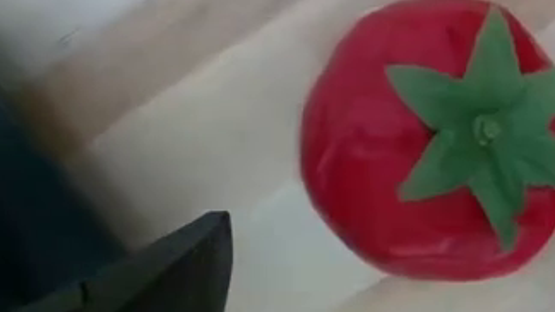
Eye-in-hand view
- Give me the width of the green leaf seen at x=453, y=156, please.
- approx. 1.0 cm
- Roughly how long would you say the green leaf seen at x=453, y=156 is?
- approx. 1.7 cm
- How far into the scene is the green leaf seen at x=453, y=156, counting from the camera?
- approx. 11.4 cm
